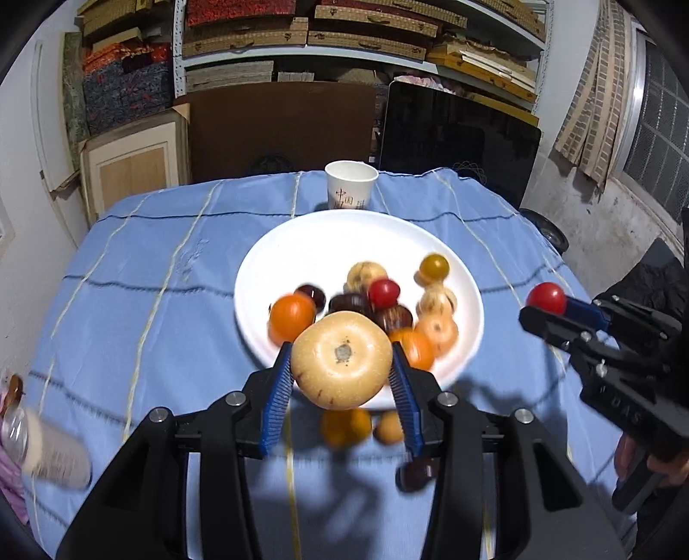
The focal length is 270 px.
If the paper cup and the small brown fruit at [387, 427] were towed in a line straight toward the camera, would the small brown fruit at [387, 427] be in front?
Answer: yes
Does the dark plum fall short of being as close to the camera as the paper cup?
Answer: no
